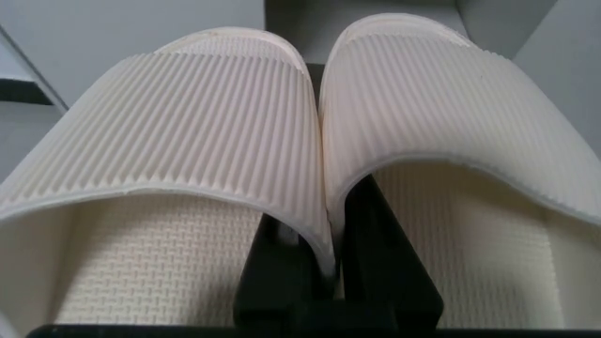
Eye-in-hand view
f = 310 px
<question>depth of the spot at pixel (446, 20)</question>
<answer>Its depth is about 46.3 centimeters.</answer>
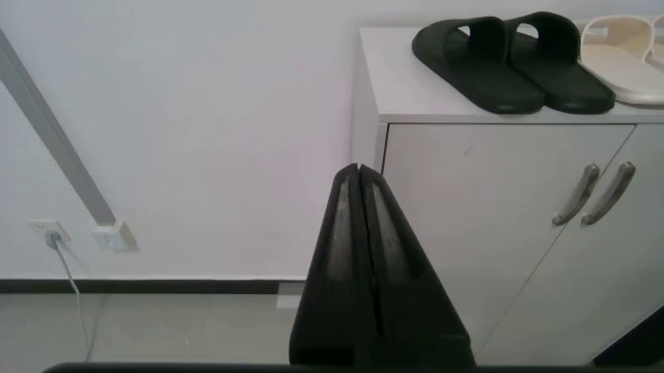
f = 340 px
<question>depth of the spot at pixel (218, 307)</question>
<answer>Its depth is about 107.7 centimeters.</answer>
